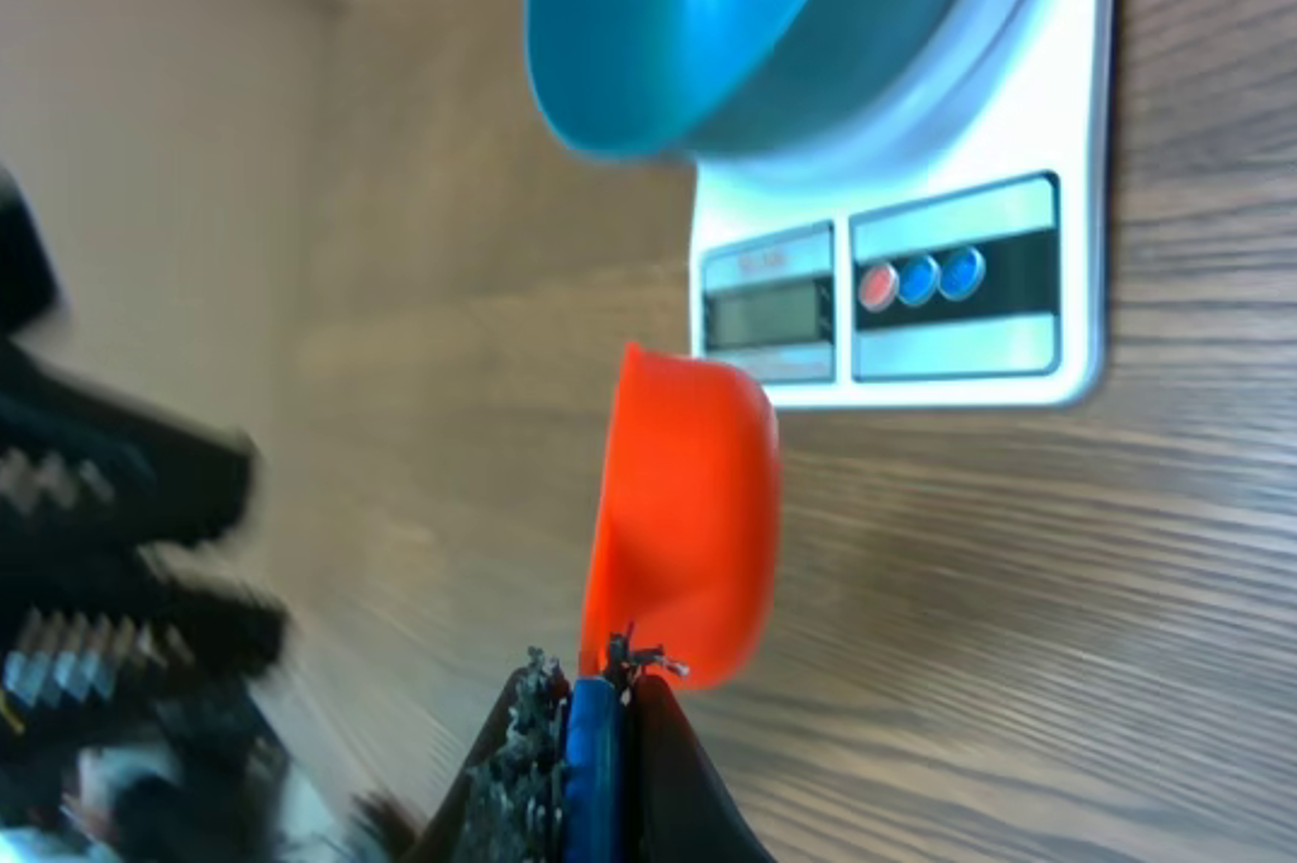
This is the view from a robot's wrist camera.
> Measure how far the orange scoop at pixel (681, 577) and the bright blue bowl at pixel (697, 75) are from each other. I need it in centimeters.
approx 24.1cm
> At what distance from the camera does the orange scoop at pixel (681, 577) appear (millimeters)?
That's 120mm.
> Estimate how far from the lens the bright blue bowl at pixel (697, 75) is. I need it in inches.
11.9in, roughly.
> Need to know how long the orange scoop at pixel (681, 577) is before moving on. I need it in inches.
Roughly 1.9in.
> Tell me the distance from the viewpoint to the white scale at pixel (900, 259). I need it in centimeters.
The white scale at pixel (900, 259) sits about 24.7cm away.
